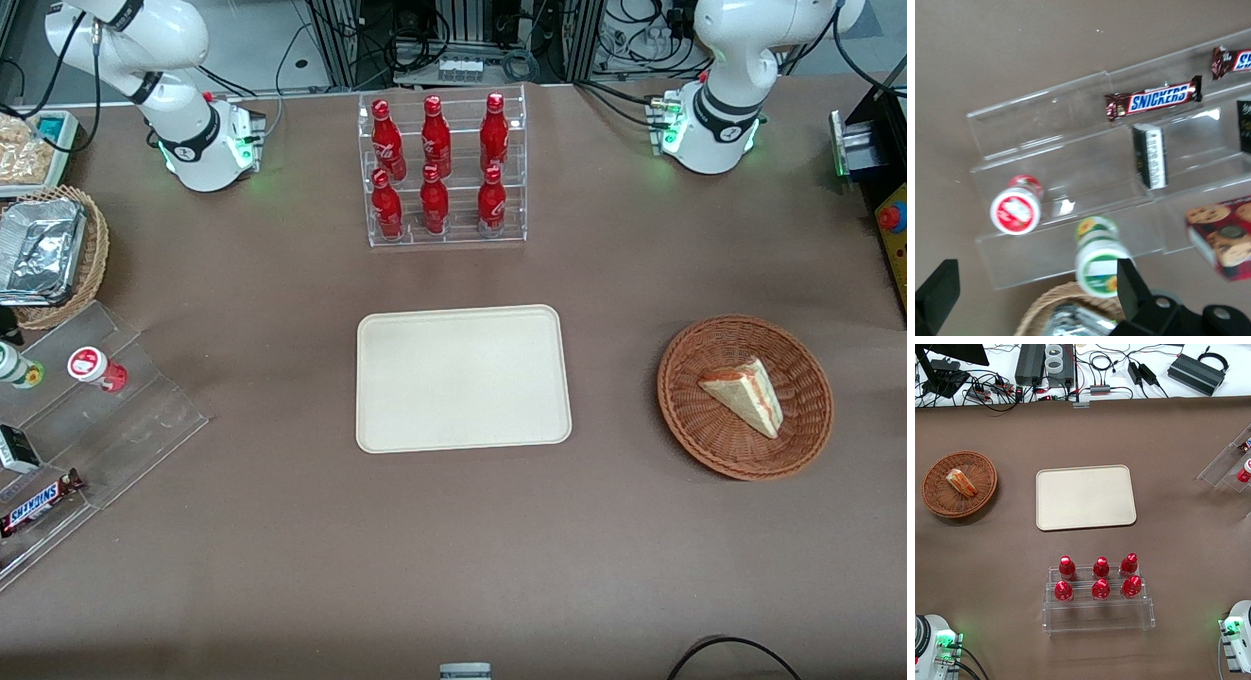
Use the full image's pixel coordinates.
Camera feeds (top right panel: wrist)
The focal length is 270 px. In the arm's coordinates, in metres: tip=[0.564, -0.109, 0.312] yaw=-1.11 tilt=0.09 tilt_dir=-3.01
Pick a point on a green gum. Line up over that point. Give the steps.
Green gum: pixel (1098, 258)
Where the gripper would land: (1056, 158)
Error right in the image ≈ 0.044 m
Error up in the image ≈ -0.052 m
Image right, in the arm's axes = (cos(yaw), sin(yaw)) = (cos(-1.11), sin(-1.11)) = (0.445, -0.896)
Image up, in the arm's axes = (-sin(yaw), cos(yaw)) = (0.896, 0.445)
Move = error right × image right + error up × image up = 0.044 × (0.445, -0.896) + (-0.052) × (0.896, 0.445) = (-0.027, -0.063) m
New position = tip + move = (0.564, -0.109) + (-0.027, -0.063) = (0.537, -0.172) m
Length of the move = √((-0.027)² + (-0.063)²) = 0.069 m
Already lined up (within 0.02 m)? 0.069 ≥ 0.02, so no
